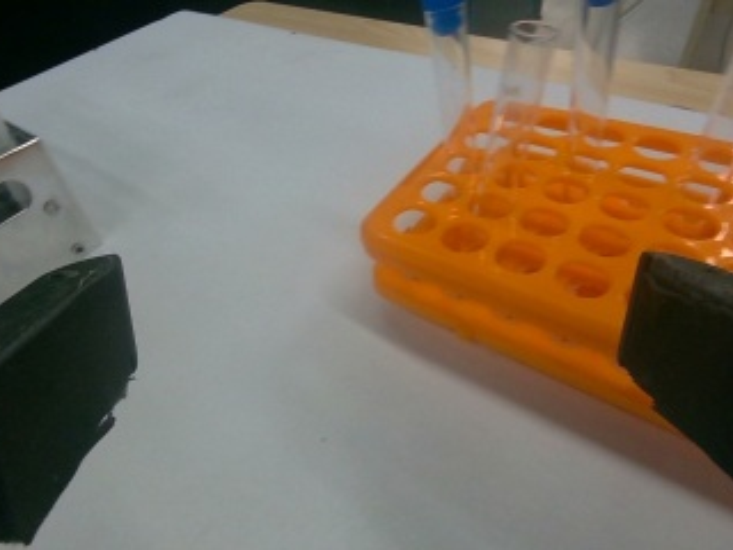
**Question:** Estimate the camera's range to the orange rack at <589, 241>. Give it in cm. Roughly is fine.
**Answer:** I'd say 19 centimeters.

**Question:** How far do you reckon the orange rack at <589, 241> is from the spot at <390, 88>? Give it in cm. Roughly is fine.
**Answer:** About 25 centimeters.

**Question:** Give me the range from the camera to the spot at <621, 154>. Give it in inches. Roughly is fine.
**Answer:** Its depth is about 9 inches.

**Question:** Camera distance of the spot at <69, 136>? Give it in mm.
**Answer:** Roughly 396 millimeters from the viewpoint.

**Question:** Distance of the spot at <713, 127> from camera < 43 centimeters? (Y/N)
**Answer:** Y

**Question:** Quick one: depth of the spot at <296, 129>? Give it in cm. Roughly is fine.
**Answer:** Its depth is about 36 centimeters.

